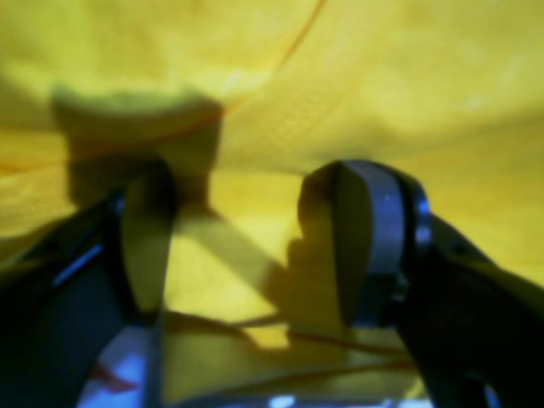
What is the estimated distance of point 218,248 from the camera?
0.12 metres

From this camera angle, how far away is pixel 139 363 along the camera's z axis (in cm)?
11.8

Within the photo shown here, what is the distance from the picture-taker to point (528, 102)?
111mm

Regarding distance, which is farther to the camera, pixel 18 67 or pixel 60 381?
pixel 18 67

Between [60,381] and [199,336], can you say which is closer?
[60,381]

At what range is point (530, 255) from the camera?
4.43 inches

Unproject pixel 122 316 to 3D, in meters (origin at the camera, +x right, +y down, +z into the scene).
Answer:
(-0.037, 0.028, 0.093)

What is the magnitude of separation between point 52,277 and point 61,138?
0.194ft

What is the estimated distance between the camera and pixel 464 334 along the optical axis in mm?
73

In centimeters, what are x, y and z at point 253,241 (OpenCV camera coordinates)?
(-0.6, 1.1, 11.6)

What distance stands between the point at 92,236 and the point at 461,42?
11.1 cm

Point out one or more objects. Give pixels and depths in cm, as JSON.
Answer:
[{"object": "T-shirt", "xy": [439, 65], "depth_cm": 11.3}]

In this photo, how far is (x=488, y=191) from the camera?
0.380ft

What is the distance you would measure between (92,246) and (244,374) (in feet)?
0.19

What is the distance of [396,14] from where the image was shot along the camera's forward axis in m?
0.11

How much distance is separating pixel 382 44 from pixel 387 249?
0.206 ft

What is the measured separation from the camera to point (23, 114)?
0.11m
